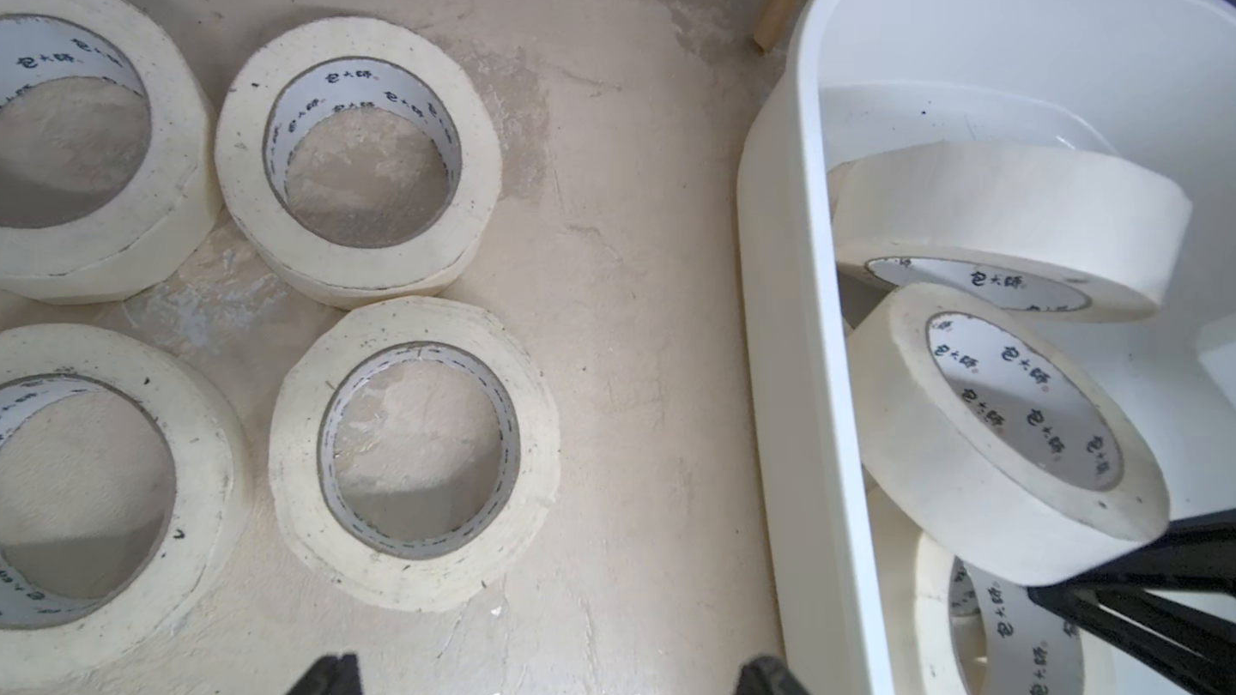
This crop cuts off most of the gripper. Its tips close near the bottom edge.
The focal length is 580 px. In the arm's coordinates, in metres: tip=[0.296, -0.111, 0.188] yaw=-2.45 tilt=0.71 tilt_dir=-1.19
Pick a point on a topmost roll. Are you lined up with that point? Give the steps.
Topmost roll: at (1051, 229)
Where the gripper would land if lowered straight down: (467, 572)
Error right in the image ~ 0.182 m
Error up in the image ~ 0.109 m
Image right, in the arm's axes = (cos(yaw), sin(yaw)) = (cos(-2.45), sin(-2.45)) = (-0.770, -0.638)
Image up, in the arm's axes = (-sin(yaw), cos(yaw)) = (0.638, -0.770)
Move = error right * image right + error up * image up = 0.182 * (-0.770, -0.638) + 0.109 * (0.638, -0.770) = (-0.071, -0.200) m
New position = tip + move = (0.296, -0.111) + (-0.071, -0.200) = (0.225, -0.311) m
Length of the move = sqrt((-0.071)**2 + (-0.200)**2) = 0.212 m
Lined up (within 0.02 m)? 0.212 >= 0.02, so no
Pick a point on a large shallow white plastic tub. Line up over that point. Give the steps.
Large shallow white plastic tub: at (948, 43)
Where the gripper would land if lowered straight down: (467, 572)
Error right in the image ~ 0.241 m
Error up in the image ~ 0.241 m
Image right, in the arm's axes = (cos(yaw), sin(yaw)) = (cos(-2.45), sin(-2.45)) = (-0.770, -0.638)
Image up, in the arm's axes = (-sin(yaw), cos(yaw)) = (0.638, -0.770)
Move = error right * image right + error up * image up = 0.241 * (-0.770, -0.638) + 0.241 * (0.638, -0.770) = (-0.032, -0.339) m
New position = tip + move = (0.296, -0.111) + (-0.032, -0.339) = (0.264, -0.450) m
Length of the move = sqrt((-0.032)**2 + (-0.339)**2) = 0.341 m
Lined up before moving (within 0.02 m)? 0.341 >= 0.02, so no
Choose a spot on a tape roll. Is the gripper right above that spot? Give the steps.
Tape roll: at (348, 61)
Where the gripper would land if lowered straight down: (467, 572)
Error right in the image ~ -0.056 m
Error up in the image ~ 0.200 m
Image right, in the arm's axes = (cos(yaw), sin(yaw)) = (cos(-2.45), sin(-2.45)) = (-0.770, -0.638)
Image up, in the arm's axes = (-sin(yaw), cos(yaw)) = (0.638, -0.770)
Move = error right * image right + error up * image up = -0.056 * (-0.770, -0.638) + 0.200 * (0.638, -0.770) = (0.171, -0.118) m
New position = tip + move = (0.296, -0.111) + (0.171, -0.118) = (0.467, -0.229) m
Length of the move = sqrt(0.171**2 + (-0.118)**2) = 0.208 m
Lined up (within 0.02 m)? 0.208 >= 0.02, so no
